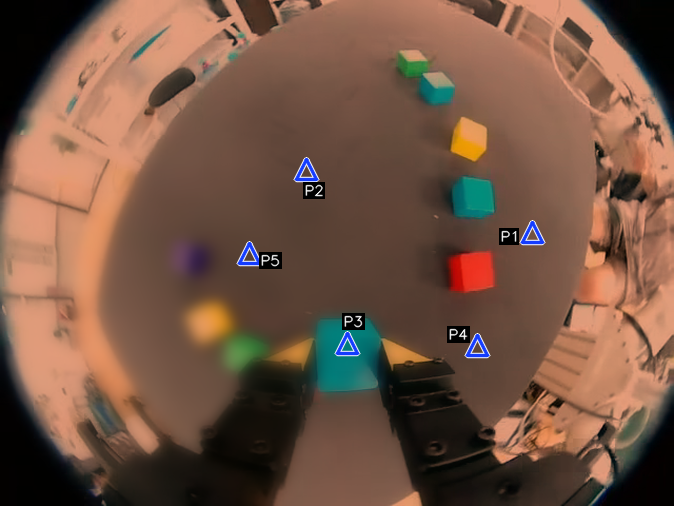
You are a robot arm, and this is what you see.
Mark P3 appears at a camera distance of 96 millimeters.
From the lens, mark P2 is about 212 millimeters away.
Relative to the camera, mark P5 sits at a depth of 211 millimeters.
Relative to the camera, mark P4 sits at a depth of 180 millimeters.
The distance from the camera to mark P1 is 183 millimeters.
